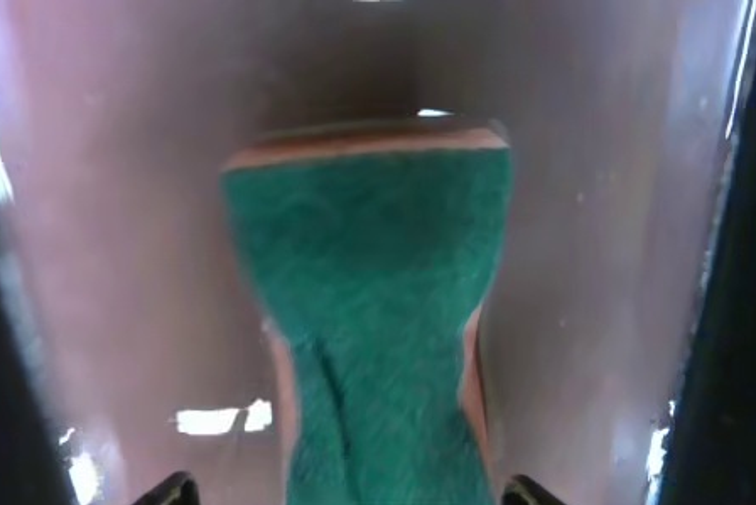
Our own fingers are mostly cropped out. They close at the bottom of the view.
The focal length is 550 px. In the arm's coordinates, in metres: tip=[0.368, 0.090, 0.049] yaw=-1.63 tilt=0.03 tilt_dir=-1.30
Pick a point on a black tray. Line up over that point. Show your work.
Black tray: pixel (102, 222)
Spot straight below the gripper: (344, 434)
Gap right in the picture ≈ -0.055 m
Gap up in the picture ≈ 0.036 m
Picture right, in the arm's axes = (cos(yaw), sin(yaw)) = (cos(-1.63), sin(-1.63)) = (-0.059, -0.998)
Picture up, in the arm's axes = (-sin(yaw), cos(yaw)) = (0.998, -0.059)
Move = gap right · picture right + gap up · picture up = -0.055 · (-0.059, -0.998) + 0.036 · (0.998, -0.059) = (0.039, 0.053) m
Target = tip + move = (0.368, 0.090) + (0.039, 0.053) = (0.407, 0.143) m
Length of the move = √(0.039² + 0.053²) = 0.066 m
Already lined up (within 0.02 m)? 0.066 ≥ 0.02, so no
